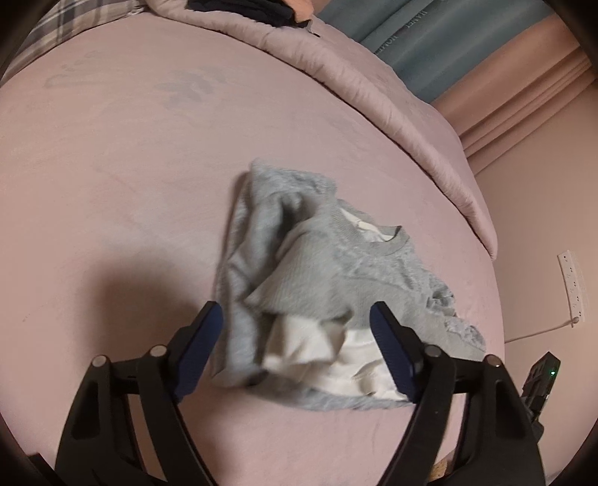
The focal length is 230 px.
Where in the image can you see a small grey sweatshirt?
(336,269)

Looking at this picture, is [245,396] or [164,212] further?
[164,212]

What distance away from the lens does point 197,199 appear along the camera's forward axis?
0.185m

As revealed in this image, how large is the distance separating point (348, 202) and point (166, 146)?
9.05 inches

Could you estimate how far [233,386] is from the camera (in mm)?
136

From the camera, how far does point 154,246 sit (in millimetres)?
149

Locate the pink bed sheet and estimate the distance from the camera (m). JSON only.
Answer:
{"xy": [130, 168], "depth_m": 0.156}

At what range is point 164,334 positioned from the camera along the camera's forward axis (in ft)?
0.424

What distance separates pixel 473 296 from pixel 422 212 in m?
0.284

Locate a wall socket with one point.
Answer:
[572,288]

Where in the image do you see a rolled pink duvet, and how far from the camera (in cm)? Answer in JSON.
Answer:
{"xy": [373, 86], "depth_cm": 45.9}

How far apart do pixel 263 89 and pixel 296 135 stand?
117 mm

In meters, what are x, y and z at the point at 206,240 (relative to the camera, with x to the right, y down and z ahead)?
(-0.076, -0.003, 0.176)

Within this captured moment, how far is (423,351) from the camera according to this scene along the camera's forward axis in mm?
69

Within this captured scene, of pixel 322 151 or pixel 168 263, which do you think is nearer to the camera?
pixel 168 263

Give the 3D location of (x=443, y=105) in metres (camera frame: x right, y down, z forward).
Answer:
(0.862, -0.839, 0.996)

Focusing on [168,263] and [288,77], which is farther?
[288,77]

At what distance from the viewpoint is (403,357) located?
0.071m

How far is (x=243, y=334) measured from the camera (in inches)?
4.75

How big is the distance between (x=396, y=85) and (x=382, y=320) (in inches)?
42.56

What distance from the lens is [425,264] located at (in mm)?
363
